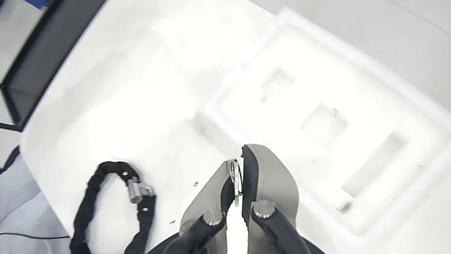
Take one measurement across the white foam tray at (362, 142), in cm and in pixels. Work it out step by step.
True size: about 30.7 cm
Edge pixels: (240, 63), (422, 195)
Size in the image = sqrt((422 - 240)^2 + (195 - 63)^2) = 225 px
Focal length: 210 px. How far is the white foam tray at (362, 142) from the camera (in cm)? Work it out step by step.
Depth = focal length * true size / size in the image = 210 * 30.7 / 225 = 28.7 cm
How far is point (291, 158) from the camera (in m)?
0.29
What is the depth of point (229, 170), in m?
0.11
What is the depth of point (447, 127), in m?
0.23
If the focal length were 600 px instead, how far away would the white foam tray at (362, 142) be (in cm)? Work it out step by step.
Depth = focal length * true size / size in the image = 600 * 30.7 / 225 = 81.9 cm
